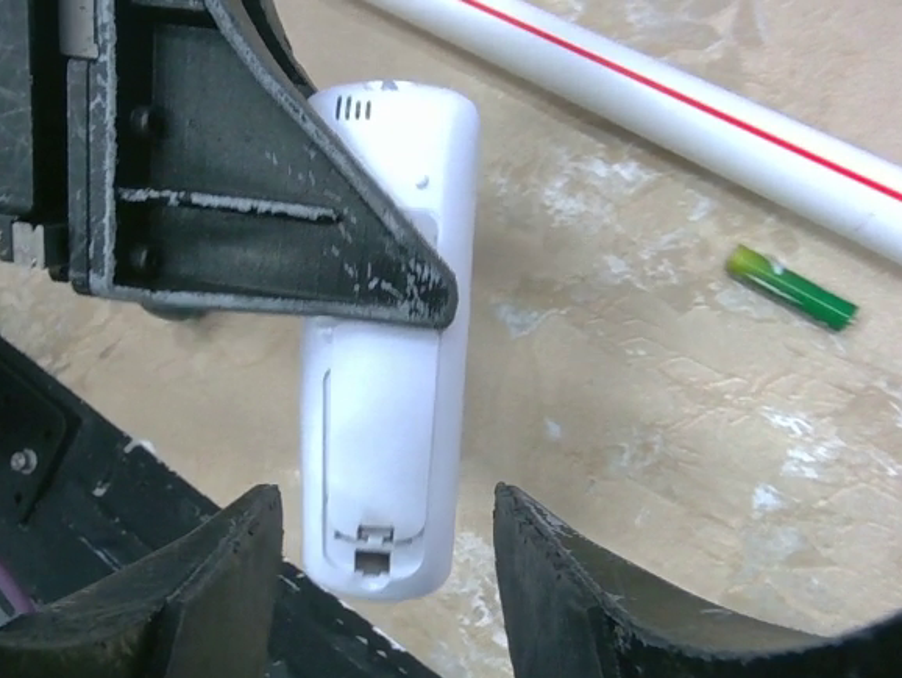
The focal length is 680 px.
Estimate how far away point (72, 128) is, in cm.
14.0
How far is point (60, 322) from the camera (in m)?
0.38
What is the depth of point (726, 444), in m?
0.24
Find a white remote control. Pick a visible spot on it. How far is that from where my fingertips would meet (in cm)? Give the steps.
Where the fingertips would meet: pixel (384, 504), depth ≈ 14.8 cm
White remote control: pixel (383, 371), depth ≈ 17.3 cm
Forward = object depth − fingertip depth = 17.3 − 14.8 = 2.5 cm
Right of the fingertips ≈ -0.1 cm
Down from the fingertips ≈ -3.0 cm
Distance = √(forward² + right² + down²) = √(2.5² + (-0.1)² + (-3.0)²) = 3.9 cm
